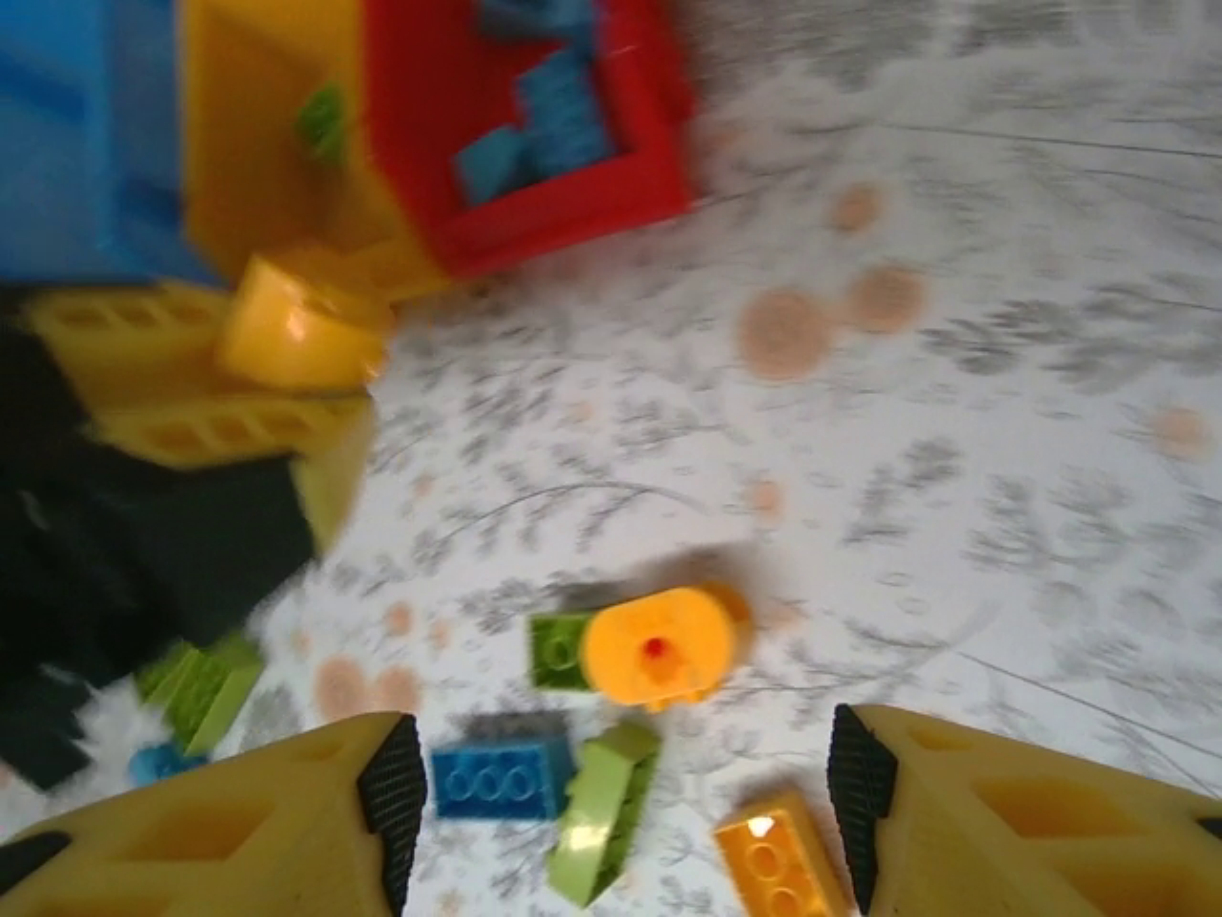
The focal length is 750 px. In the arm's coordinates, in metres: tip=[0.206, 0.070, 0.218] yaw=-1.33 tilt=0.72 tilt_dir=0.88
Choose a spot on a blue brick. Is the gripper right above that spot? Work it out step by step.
Blue brick: at (516, 778)
Spot straight below the gripper: (879, 609)
Error right in the picture ≈ -0.150 m
Error up in the picture ≈ -0.073 m
Picture right, in the arm's axes = (cos(yaw), sin(yaw)) = (cos(-1.33), sin(-1.33)) = (0.238, -0.971)
Picture up, in the arm's axes = (-sin(yaw), cos(yaw)) = (0.971, 0.238)
Move = error right × picture right + error up × picture up = -0.150 × (0.238, -0.971) + (-0.073) × (0.971, 0.238) = (-0.107, 0.128) m
New position = tip + move = (0.206, 0.070) + (-0.107, 0.128) = (0.099, 0.198) m
Length of the move = √((-0.107)² + 0.128²) = 0.167 m
Lined up (within 0.02 m)? 0.167 ≥ 0.02, so no
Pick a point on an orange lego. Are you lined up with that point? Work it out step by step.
Orange lego: at (774, 851)
Spot straight below the gripper: (879, 609)
Error right in the picture ≈ -0.037 m
Error up in the picture ≈ -0.085 m
Picture right, in the arm's axes = (cos(yaw), sin(yaw)) = (cos(-1.33), sin(-1.33)) = (0.238, -0.971)
Picture up, in the arm's axes = (-sin(yaw), cos(yaw)) = (0.971, 0.238)
Move = error right × picture right + error up × picture up = -0.037 × (0.238, -0.971) + (-0.085) × (0.971, 0.238) = (-0.091, 0.016) m
New position = tip + move = (0.206, 0.070) + (-0.091, 0.016) = (0.115, 0.086) m
Length of the move = √((-0.091)² + 0.016²) = 0.092 m
Lined up (within 0.02 m)? 0.092 ≥ 0.02, so no
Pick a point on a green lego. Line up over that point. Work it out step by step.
Green lego: at (608, 788)
Spot straight below the gripper: (879, 609)
Error right in the picture ≈ -0.099 m
Error up in the picture ≈ -0.067 m
Picture right, in the arm's axes = (cos(yaw), sin(yaw)) = (cos(-1.33), sin(-1.33)) = (0.238, -0.971)
Picture up, in the arm's axes = (-sin(yaw), cos(yaw)) = (0.971, 0.238)
Move = error right × picture right + error up × picture up = -0.099 × (0.238, -0.971) + (-0.067) × (0.971, 0.238) = (-0.089, 0.080) m
New position = tip + move = (0.206, 0.070) + (-0.089, 0.080) = (0.117, 0.150) m
Length of the move = √((-0.089)² + 0.080²) = 0.120 m
Lined up before moving (within 0.02 m)? 0.120 ≥ 0.02, so no
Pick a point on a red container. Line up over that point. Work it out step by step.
Red container: at (440, 81)
Spot straight below the gripper: (879, 609)
Error right in the picture ≈ -0.172 m
Error up in the picture ≈ 0.239 m
Picture right, in the arm's axes = (cos(yaw), sin(yaw)) = (cos(-1.33), sin(-1.33)) = (0.238, -0.971)
Picture up, in the arm's axes = (-sin(yaw), cos(yaw)) = (0.971, 0.238)
Move = error right × picture right + error up × picture up = -0.172 × (0.238, -0.971) + 0.239 × (0.971, 0.238) = (0.191, 0.224) m
New position = tip + move = (0.206, 0.070) + (0.191, 0.224) = (0.397, 0.294) m
Length of the move = √(0.191² + 0.224²) = 0.294 m
Lined up before moving (within 0.02 m)? 0.294 ≥ 0.02, so no
